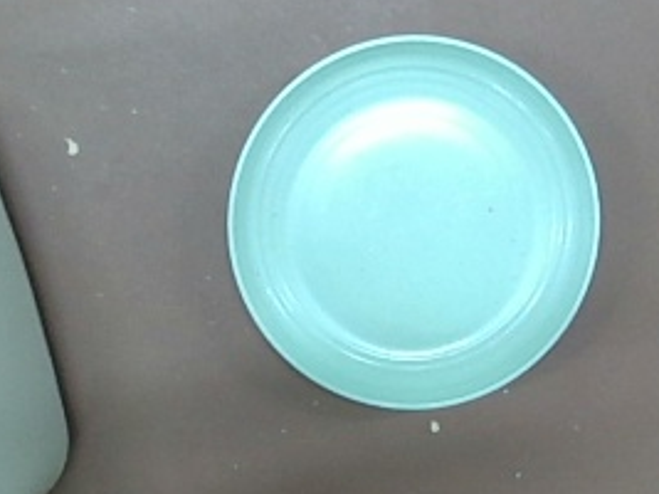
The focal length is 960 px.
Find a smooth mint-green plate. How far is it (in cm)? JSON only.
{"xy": [415, 198], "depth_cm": 52.6}
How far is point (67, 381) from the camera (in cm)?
54.0
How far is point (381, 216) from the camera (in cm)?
52.7
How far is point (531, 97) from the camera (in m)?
0.50
